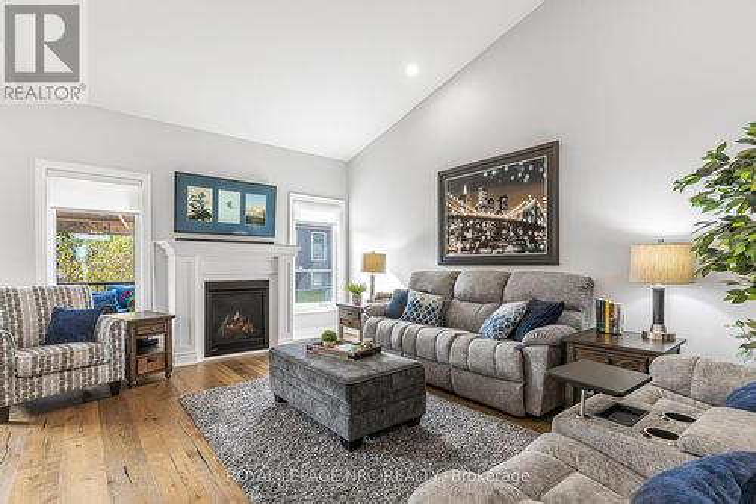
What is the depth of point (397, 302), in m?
4.176
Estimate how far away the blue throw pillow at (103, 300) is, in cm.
390.8
